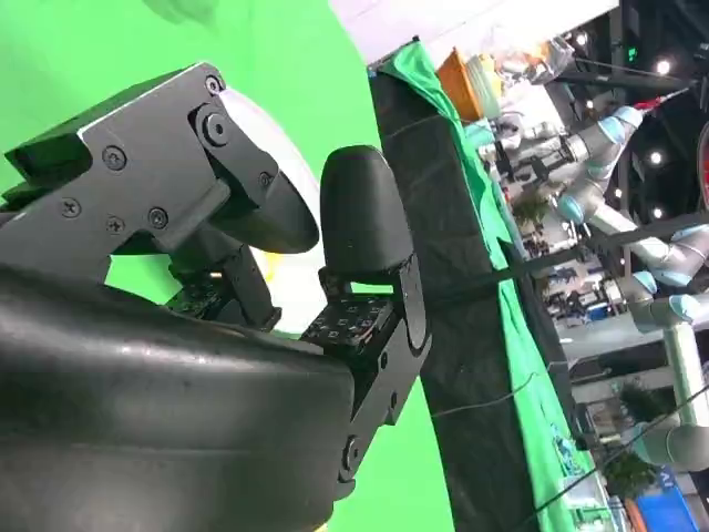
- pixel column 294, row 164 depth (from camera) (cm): 37.9
